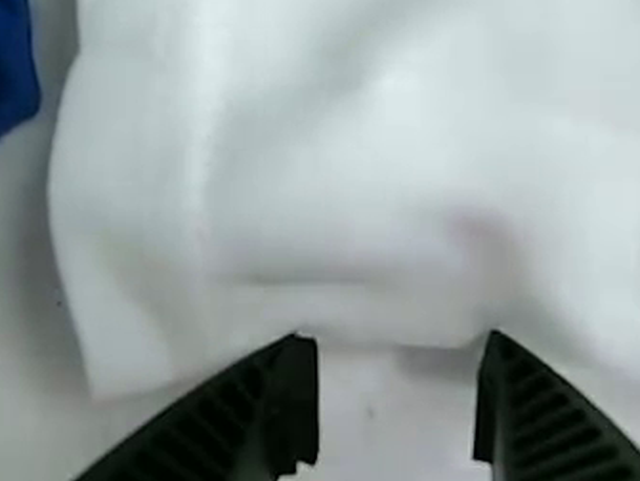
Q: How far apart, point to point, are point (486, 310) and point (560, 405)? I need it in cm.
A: 1.8 cm
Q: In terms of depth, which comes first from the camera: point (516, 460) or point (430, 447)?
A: point (516, 460)
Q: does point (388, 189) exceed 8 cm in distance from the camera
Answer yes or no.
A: yes
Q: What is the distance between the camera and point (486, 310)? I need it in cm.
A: 13.0 cm
